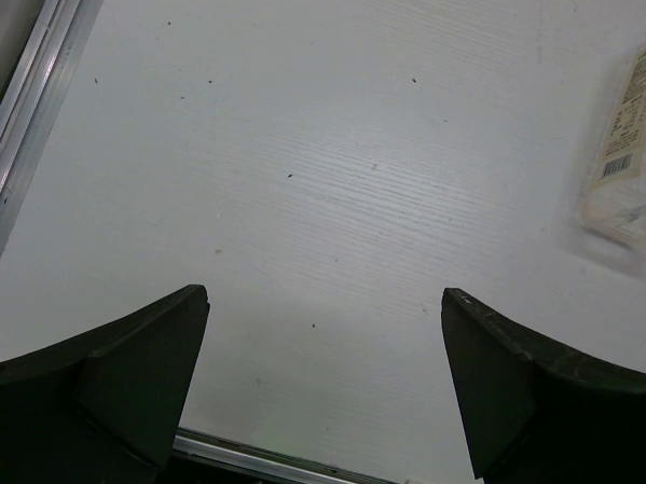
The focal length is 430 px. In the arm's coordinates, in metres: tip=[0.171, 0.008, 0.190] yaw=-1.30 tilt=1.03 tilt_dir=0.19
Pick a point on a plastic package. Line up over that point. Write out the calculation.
Plastic package: pixel (636, 196)
Where the gripper would land: (303, 302)
Offset right in the picture ≈ 0.241 m
Offset up in the picture ≈ 0.076 m
Picture right, in the arm's axes = (cos(yaw), sin(yaw)) = (cos(-1.30), sin(-1.30)) = (0.267, -0.964)
Picture up, in the arm's axes = (-sin(yaw), cos(yaw)) = (0.964, 0.267)
Move = offset right · picture right + offset up · picture up = 0.241 · (0.267, -0.964) + 0.076 · (0.964, 0.267) = (0.138, -0.212) m
Goal = tip + move = (0.171, 0.008) + (0.138, -0.212) = (0.309, -0.204) m
Length of the move = √(0.138² + (-0.212)²) = 0.253 m
Already lined up (within 0.02 m)? 0.253 ≥ 0.02, so no
